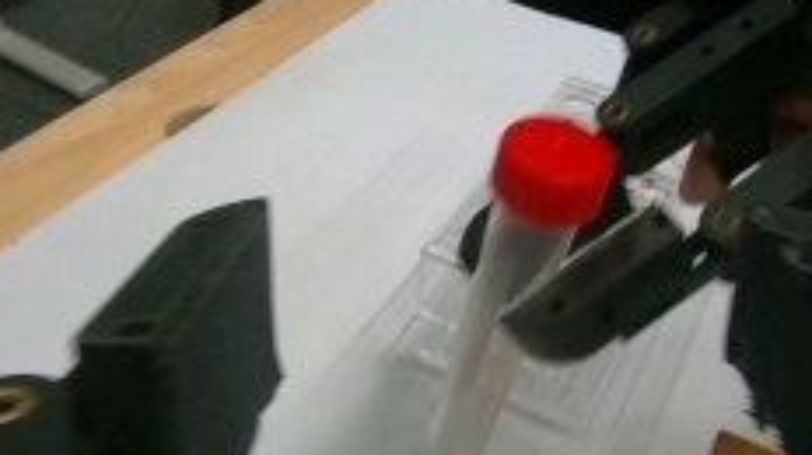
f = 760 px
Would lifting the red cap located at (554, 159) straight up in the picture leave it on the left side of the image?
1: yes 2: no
2
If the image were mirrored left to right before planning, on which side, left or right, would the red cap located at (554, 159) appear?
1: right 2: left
2
